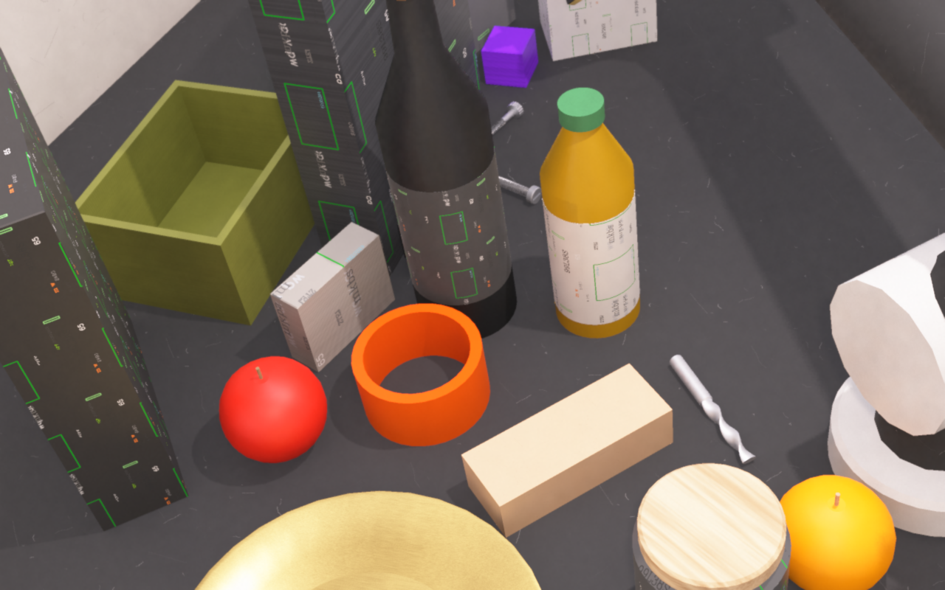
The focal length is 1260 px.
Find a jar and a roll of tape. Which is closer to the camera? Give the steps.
Jar: pixel (711, 532), depth ≈ 68.1 cm
Roll of tape: pixel (408, 344), depth ≈ 92.4 cm
Depths: 68.1 < 92.4
Closer: jar
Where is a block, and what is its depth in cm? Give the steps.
Pixel: (509, 56)
Edges: (507, 86), (512, 27)
Size in the image = √((512 - 507)² + (86 - 27)²) = 59 px
Real size ≈ 5.3 cm
Distance from the camera = focal length × real size / size in the image = 1260 × 5.3 / 59 = 113.2 cm
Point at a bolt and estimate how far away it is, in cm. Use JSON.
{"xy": [512, 112], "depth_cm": 111.1}
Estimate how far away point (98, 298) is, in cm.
79.3
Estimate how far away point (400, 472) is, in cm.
86.5
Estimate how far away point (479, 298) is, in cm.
91.2
